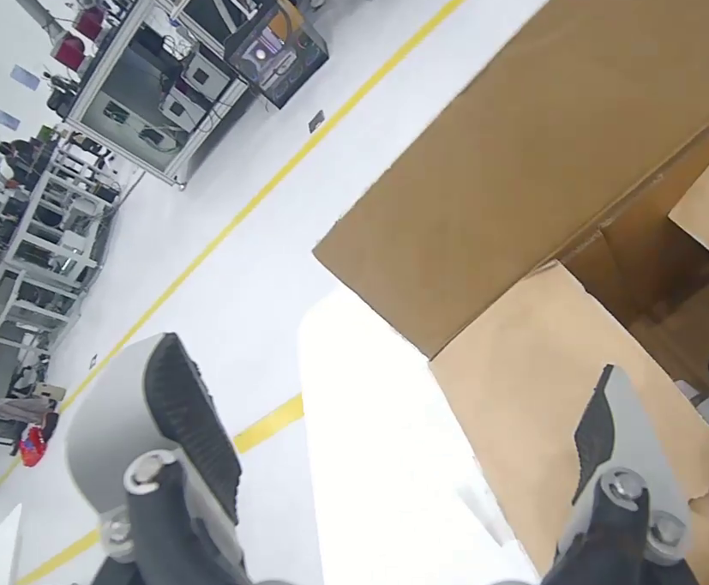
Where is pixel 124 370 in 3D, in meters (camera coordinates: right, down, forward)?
(-0.052, 0.018, 0.095)

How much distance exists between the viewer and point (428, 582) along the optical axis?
1.283ft

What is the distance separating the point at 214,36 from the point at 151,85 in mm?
773

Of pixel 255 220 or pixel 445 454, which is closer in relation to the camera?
pixel 445 454

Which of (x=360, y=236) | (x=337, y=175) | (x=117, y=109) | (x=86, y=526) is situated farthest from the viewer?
(x=117, y=109)

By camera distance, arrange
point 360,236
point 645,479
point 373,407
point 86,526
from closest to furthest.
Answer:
point 645,479
point 360,236
point 373,407
point 86,526

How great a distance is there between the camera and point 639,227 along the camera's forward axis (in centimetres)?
27.1

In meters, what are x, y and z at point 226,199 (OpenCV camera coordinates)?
(-0.834, -0.603, 2.870)

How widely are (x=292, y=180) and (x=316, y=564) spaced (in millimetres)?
1852

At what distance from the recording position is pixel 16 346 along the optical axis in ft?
15.85

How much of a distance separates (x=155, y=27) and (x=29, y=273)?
2.77 metres

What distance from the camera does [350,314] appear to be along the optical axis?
0.64 metres

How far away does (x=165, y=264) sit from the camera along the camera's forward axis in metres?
3.21

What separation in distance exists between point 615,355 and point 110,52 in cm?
363.3

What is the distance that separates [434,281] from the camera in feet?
0.93

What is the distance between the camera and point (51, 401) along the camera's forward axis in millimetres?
3928

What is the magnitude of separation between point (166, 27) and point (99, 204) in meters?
2.42

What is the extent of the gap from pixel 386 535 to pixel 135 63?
379.2 centimetres

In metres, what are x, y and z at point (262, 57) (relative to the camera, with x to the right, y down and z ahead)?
(-0.546, -1.407, 2.674)

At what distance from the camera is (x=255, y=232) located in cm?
240.5

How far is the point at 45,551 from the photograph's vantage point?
8.983 feet

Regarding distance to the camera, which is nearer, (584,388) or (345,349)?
(584,388)
